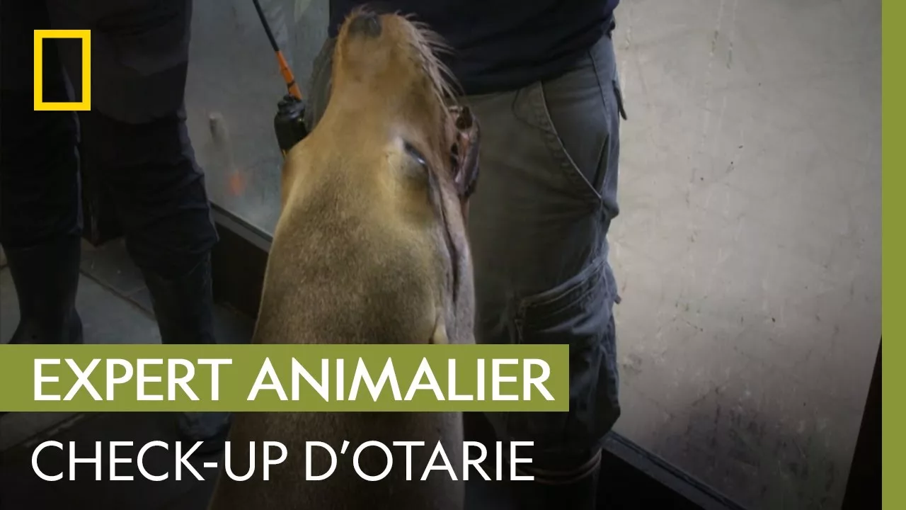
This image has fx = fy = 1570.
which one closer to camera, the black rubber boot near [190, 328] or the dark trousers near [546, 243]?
dark trousers

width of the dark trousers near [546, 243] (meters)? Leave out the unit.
0.43

